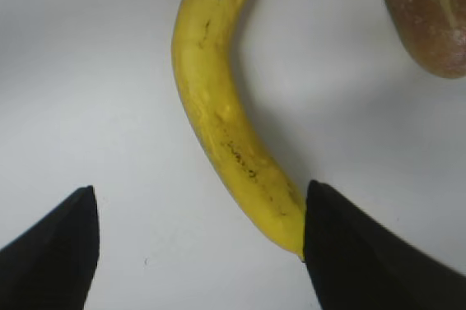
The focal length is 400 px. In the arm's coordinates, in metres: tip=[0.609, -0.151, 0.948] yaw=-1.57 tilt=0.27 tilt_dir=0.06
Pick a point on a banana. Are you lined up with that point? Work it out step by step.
Banana: at (223, 111)
Going straight down, the gripper lands at: (200, 140)
Error right in the picture ≈ 0.014 m
Error up in the picture ≈ 0.018 m
Picture right, in the arm's axes = (cos(yaw), sin(yaw)) = (cos(-1.57), sin(-1.57)) = (0.001, -1.000)
Picture up, in the arm's axes = (-sin(yaw), cos(yaw)) = (1.000, 0.001)
Move = error right * picture right + error up * picture up = 0.014 * (0.001, -1.000) + 0.018 * (1.000, 0.001) = (0.018, -0.014) m
Target = tip + move = (0.609, -0.151) + (0.018, -0.014) = (0.627, -0.165) m
Length of the move = sqrt(0.018^2 + (-0.014)^2) = 0.023 m
Lined up (within 0.02 m)? 0.023 >= 0.02, so no
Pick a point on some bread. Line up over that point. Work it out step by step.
Bread: at (425, 4)
Going straight down, the gripper lands at: (200, 140)
Error right in the picture ≈ 0.117 m
Error up in the picture ≈ 0.075 m
Picture right, in the arm's axes = (cos(yaw), sin(yaw)) = (cos(-1.57), sin(-1.57)) = (0.001, -1.000)
Picture up, in the arm's axes = (-sin(yaw), cos(yaw)) = (1.000, 0.001)
Move = error right * picture right + error up * picture up = 0.117 * (0.001, -1.000) + 0.075 * (1.000, 0.001) = (0.075, -0.117) m
Target = tip + move = (0.609, -0.151) + (0.075, -0.117) = (0.684, -0.268) m
Length of the move = sqrt(0.075^2 + (-0.117)^2) = 0.139 m
Already lined up (within 0.02 m)? 0.139 >= 0.02, so no
